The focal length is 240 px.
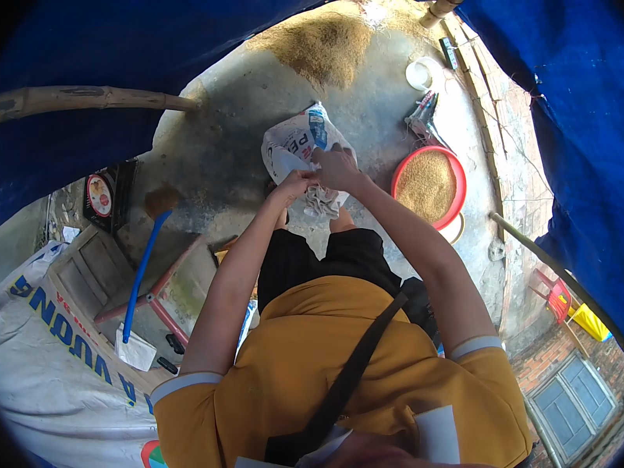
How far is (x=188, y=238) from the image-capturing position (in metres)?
1.246

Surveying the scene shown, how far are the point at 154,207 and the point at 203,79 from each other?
2.354ft

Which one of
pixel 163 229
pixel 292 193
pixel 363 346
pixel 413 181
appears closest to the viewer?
pixel 363 346

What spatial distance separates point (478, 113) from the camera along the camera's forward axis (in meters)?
1.030

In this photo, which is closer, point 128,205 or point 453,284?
point 453,284

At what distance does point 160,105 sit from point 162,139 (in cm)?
40.0

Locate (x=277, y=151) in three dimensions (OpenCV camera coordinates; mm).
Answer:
(-103, -237, 664)

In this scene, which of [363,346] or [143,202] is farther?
[143,202]

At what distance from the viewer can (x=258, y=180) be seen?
1.169 metres

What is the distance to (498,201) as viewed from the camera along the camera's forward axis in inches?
48.53

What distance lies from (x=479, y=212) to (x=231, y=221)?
5.048 ft

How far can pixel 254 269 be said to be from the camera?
1.322 ft

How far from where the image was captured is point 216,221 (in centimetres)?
122.9

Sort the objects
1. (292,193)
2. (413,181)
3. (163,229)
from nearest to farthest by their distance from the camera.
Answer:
(292,193) < (413,181) < (163,229)

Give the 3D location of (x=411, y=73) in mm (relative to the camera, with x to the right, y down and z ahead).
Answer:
(492, -812, 928)

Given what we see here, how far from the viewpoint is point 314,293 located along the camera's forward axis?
0.366 metres

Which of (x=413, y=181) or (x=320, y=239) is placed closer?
(x=413, y=181)

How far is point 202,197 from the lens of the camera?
117.1cm

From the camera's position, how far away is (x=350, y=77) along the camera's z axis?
95.1 cm

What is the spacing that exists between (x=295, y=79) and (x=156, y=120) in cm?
69.0

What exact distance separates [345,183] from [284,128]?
18.57 inches

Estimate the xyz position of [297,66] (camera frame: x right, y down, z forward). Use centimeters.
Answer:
(-7.9, -77.9, 91.6)

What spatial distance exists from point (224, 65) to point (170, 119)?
1.284ft
